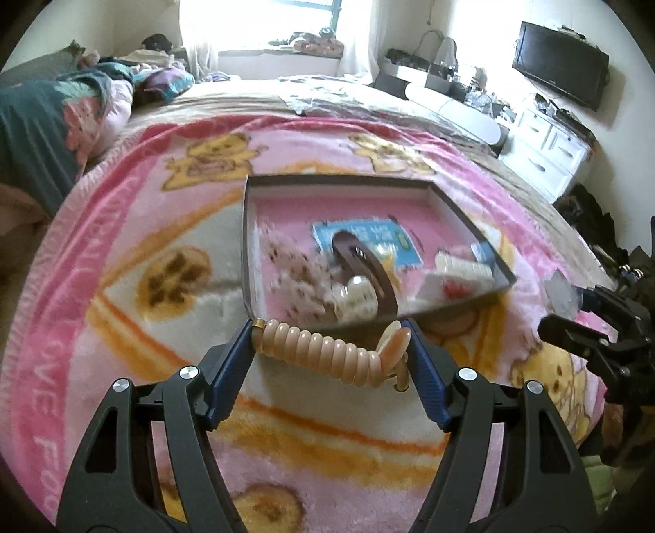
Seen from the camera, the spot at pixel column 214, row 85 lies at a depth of 106.7 cm.
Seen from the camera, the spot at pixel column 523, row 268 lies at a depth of 33.0 cm.
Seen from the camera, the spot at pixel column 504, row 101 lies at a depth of 132.7 cm.
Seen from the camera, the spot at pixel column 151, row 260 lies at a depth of 24.2 cm.
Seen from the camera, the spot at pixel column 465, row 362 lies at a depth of 21.0 cm.
